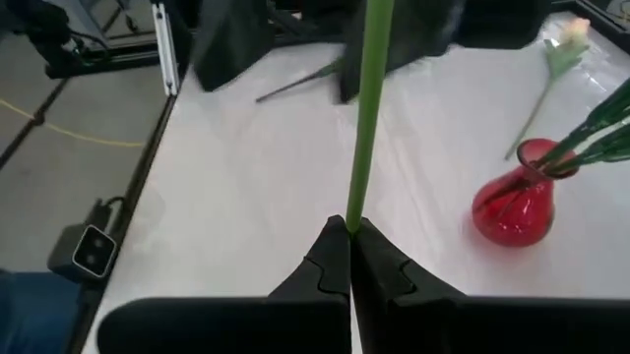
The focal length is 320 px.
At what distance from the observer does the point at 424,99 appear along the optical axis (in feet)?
1.534

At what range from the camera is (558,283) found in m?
0.286

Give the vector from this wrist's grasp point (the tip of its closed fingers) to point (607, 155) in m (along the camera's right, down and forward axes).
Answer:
(0.176, -0.034, 0.095)

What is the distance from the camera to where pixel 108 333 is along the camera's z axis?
0.035 meters

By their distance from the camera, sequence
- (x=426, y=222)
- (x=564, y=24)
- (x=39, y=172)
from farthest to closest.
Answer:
(x=39, y=172) → (x=564, y=24) → (x=426, y=222)

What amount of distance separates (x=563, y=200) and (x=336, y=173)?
250mm

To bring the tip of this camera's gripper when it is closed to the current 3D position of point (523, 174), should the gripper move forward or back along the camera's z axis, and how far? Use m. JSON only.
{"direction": "forward", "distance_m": 0.158}

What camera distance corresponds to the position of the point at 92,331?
0.300 m

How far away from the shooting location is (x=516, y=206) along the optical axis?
11.08 inches

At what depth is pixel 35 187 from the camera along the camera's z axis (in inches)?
64.07

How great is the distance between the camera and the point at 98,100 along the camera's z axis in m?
2.082

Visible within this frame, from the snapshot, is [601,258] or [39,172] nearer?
[601,258]

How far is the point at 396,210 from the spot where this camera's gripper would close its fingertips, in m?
0.254

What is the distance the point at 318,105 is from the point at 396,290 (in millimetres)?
442

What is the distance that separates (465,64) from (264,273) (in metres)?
0.447

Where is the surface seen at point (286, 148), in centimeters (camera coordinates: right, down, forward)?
(-4.5, -4.0, 43.1)

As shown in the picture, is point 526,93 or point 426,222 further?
point 526,93

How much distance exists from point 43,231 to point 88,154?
488 mm

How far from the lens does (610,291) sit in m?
0.277

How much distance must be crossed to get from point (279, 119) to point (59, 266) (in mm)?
306

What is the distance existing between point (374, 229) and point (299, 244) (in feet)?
0.829

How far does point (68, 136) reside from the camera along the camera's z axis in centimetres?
187.7

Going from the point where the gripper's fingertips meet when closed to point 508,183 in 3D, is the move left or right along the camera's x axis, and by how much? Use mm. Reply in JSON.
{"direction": "right", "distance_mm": 158}

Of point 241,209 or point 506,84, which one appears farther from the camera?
point 506,84

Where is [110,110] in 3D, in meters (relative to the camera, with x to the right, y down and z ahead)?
(-1.326, -0.433, 1.995)

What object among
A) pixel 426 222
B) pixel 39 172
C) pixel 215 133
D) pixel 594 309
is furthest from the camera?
pixel 39 172

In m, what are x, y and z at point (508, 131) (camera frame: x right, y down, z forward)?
(0.245, -0.062, 0.412)
